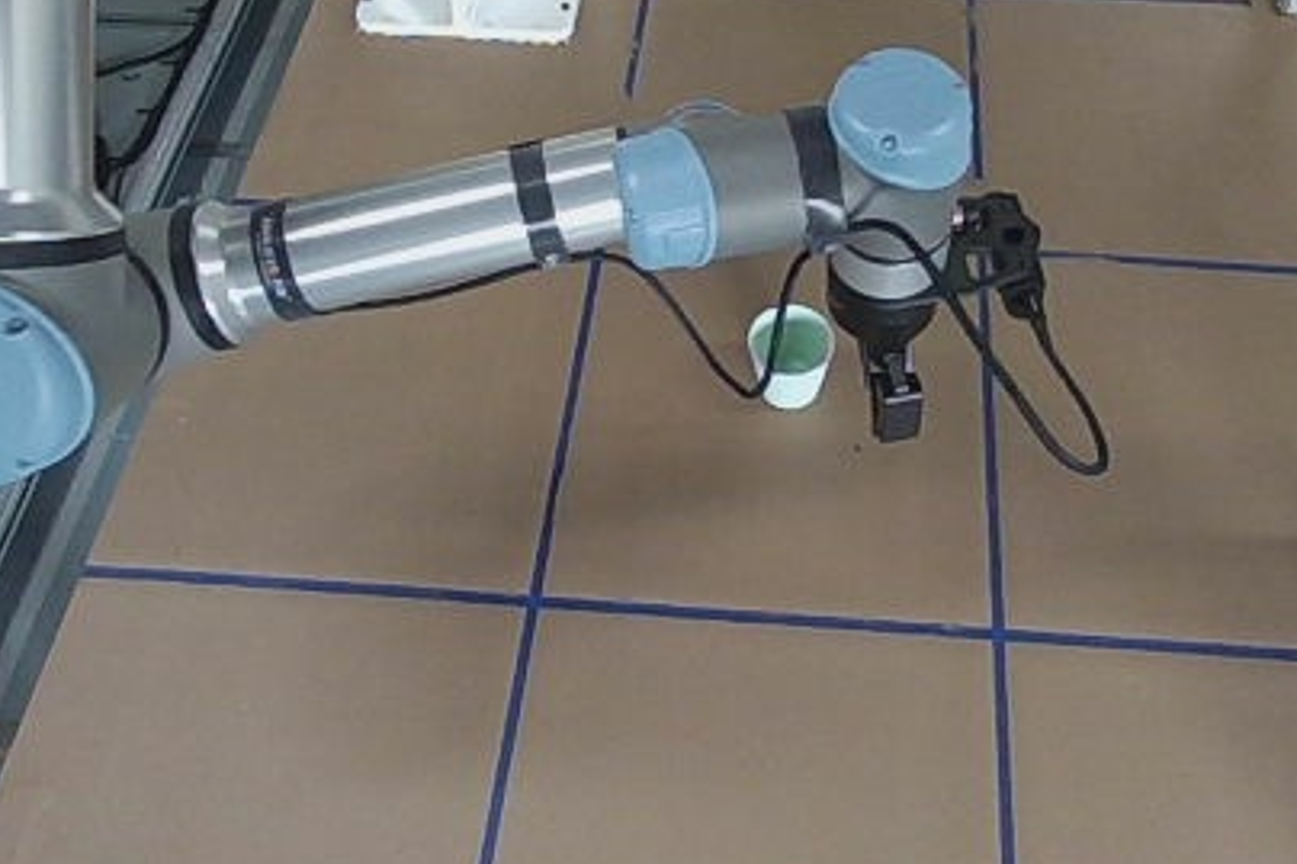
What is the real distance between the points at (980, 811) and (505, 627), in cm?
41.5
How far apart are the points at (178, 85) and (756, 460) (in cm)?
180.3
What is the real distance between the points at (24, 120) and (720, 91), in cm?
86.3
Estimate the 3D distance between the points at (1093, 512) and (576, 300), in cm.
53.8
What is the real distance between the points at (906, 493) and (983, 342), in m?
0.183
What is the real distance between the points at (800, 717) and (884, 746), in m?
0.071
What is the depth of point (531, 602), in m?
1.025
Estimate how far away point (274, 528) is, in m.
1.062
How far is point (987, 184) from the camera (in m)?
1.292
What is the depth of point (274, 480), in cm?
108.9
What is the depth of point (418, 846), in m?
0.915
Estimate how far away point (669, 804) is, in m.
0.931
